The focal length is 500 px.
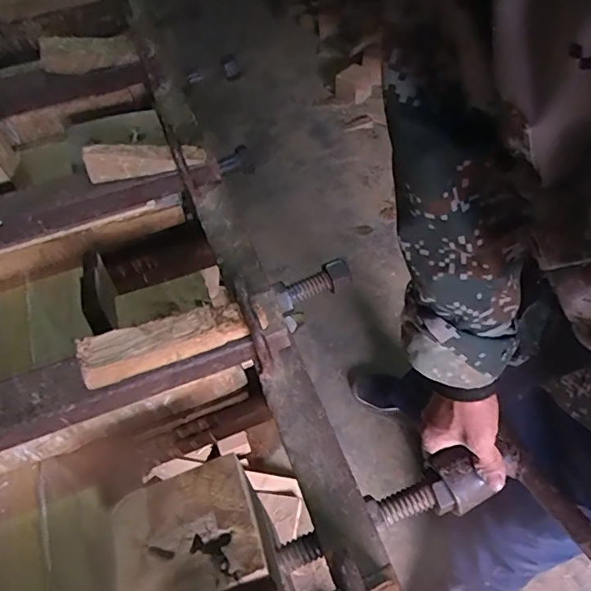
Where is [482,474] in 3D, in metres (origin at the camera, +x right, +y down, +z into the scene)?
(0.188, 0.179, 0.480)

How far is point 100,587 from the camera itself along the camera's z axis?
0.50 meters

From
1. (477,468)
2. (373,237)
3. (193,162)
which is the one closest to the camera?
(477,468)

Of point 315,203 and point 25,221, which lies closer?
point 25,221

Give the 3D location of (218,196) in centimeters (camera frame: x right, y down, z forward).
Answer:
(-11.1, -14.4, 74.4)

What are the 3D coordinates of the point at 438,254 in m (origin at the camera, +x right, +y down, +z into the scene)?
(0.116, -0.033, 0.398)

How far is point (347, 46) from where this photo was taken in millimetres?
2476

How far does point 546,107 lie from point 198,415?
52.1 cm

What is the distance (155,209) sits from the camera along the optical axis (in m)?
0.75

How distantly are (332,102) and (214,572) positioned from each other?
2054 mm

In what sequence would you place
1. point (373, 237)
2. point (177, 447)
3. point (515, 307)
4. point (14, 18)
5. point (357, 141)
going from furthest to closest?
1. point (357, 141)
2. point (373, 237)
3. point (14, 18)
4. point (177, 447)
5. point (515, 307)

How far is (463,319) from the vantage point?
16.69 inches

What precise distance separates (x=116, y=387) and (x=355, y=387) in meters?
0.90

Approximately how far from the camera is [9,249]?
702mm

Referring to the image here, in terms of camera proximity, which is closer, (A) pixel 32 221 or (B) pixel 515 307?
(B) pixel 515 307

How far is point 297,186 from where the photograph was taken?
187.7 centimetres

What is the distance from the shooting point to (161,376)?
51.3 cm

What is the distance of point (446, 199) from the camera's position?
34.8cm

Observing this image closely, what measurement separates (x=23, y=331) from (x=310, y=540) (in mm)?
494

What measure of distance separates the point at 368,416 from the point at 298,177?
3.244 feet

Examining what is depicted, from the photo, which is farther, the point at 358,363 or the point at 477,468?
the point at 358,363

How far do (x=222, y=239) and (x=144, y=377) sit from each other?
10.00 inches

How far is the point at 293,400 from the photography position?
1.738ft
